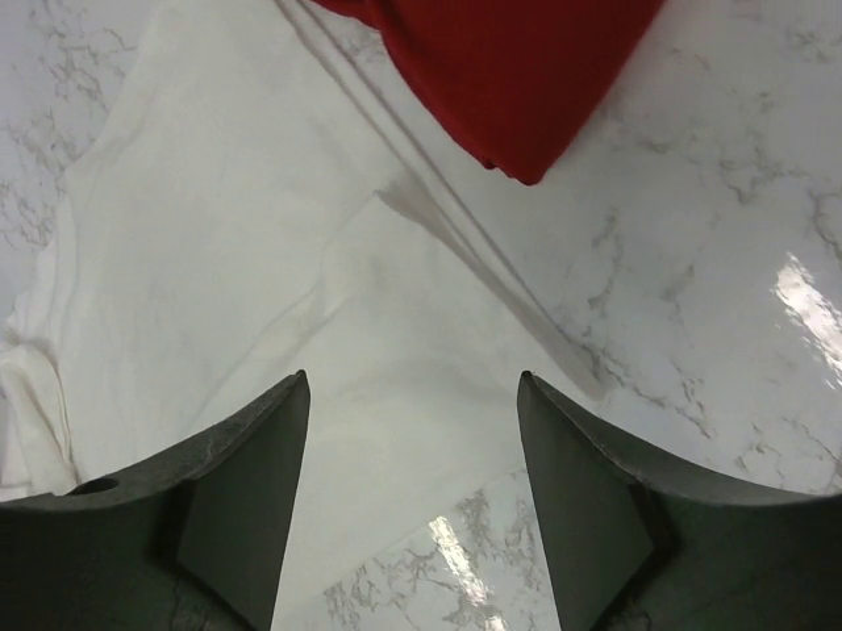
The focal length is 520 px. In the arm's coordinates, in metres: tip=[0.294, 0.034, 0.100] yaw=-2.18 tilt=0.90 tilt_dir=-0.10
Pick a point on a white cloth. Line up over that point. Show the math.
White cloth: at (232, 253)
Where the gripper would land: (518, 345)
Offset right in the picture ≈ -0.177 m
Offset up in the picture ≈ 0.042 m
Picture right, in the arm's axes = (cos(yaw), sin(yaw)) = (cos(-2.18), sin(-2.18)) = (-0.572, -0.820)
Picture up, in the arm's axes = (-sin(yaw), cos(yaw)) = (0.820, -0.572)
Move = offset right × picture right + offset up × picture up = -0.177 × (-0.572, -0.820) + 0.042 × (0.820, -0.572) = (0.136, 0.121) m
New position = tip + move = (0.294, 0.034) + (0.136, 0.121) = (0.430, 0.155) m
Length of the move = √(0.136² + 0.121²) = 0.182 m
Already lined up (within 0.02 m)? 0.182 ≥ 0.02, so no
